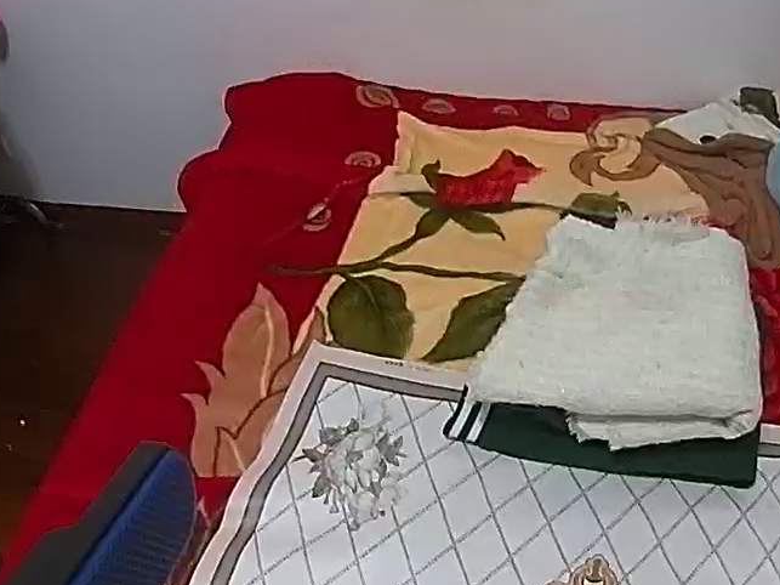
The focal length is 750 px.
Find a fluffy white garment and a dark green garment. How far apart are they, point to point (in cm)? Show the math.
Fluffy white garment: pixel (631, 324), depth ≈ 77.3 cm
Dark green garment: pixel (530, 433), depth ≈ 84.1 cm
Difference across the image ≈ 16.9 cm
Depth difference = 84.1 - 77.3 = 6.8 cm
Total distance = sqrt(difference across the image^2 + depth difference^2) = sqrt(16.9^2 + 6.8^2) = 18.2 cm
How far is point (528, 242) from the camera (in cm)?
111.5
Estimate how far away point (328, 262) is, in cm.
109.0
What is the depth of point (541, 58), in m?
1.358
